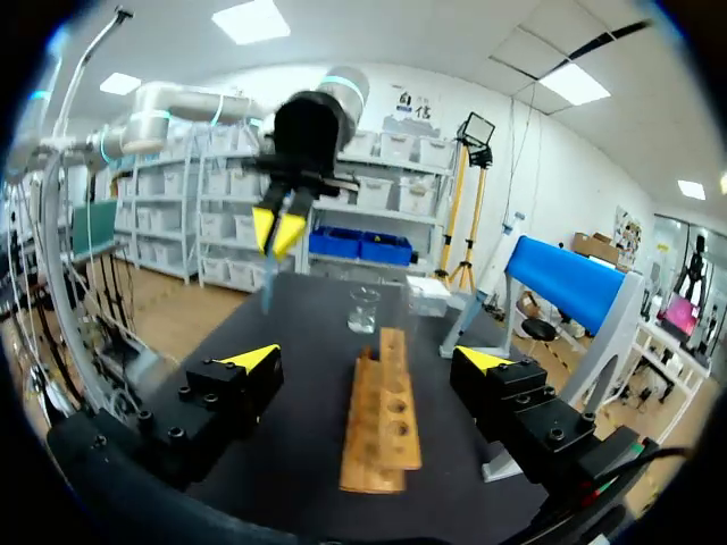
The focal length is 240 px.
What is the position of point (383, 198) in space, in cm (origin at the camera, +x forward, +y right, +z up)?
(187.2, 12.0, 54.4)

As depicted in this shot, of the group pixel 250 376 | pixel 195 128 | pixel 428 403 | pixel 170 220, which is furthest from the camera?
pixel 170 220

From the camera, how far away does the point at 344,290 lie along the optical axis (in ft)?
2.426

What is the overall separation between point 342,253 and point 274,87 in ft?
6.989

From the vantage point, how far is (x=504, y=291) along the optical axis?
100.09 inches

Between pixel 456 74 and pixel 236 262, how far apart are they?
3037 millimetres

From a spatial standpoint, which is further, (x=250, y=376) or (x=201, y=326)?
(x=201, y=326)

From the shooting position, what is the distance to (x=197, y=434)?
38mm

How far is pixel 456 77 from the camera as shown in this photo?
1.944m

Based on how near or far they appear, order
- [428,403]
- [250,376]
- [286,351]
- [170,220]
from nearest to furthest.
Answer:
[250,376] → [428,403] → [286,351] → [170,220]

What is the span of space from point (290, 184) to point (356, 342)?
348mm

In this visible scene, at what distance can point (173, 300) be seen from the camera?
1.747 m

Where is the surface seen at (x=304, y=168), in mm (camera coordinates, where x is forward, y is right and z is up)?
(229, -66, 101)

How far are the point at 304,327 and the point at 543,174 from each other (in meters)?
3.106

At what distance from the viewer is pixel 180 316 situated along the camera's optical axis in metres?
1.556

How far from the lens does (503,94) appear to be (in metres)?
1.951

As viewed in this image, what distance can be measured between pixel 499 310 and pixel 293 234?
2.857 m

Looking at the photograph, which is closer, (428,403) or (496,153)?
(428,403)

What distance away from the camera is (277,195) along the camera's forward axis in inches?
8.57

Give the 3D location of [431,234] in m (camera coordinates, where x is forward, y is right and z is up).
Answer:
(2.365, 0.635, 0.319)

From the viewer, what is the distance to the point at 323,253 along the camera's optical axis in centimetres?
196.6

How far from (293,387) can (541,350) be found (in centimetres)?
237.6

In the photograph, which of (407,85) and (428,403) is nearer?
(428,403)
